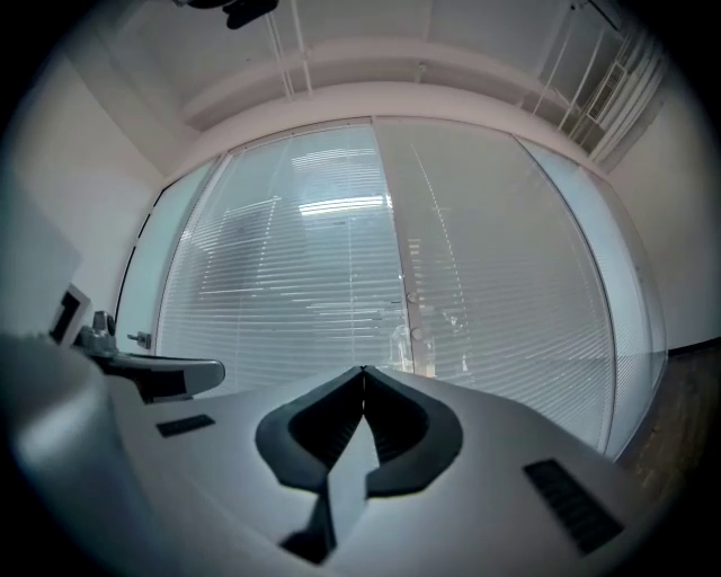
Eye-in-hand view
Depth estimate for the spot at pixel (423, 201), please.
approx. 59.9 cm
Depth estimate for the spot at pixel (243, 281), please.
approx. 54.9 cm
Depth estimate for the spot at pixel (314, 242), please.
approx. 57.0 cm
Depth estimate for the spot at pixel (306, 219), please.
approx. 60.9 cm
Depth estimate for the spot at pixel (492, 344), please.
approx. 42.6 cm
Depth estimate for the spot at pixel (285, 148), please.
approx. 82.1 cm
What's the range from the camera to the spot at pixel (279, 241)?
approx. 58.7 cm
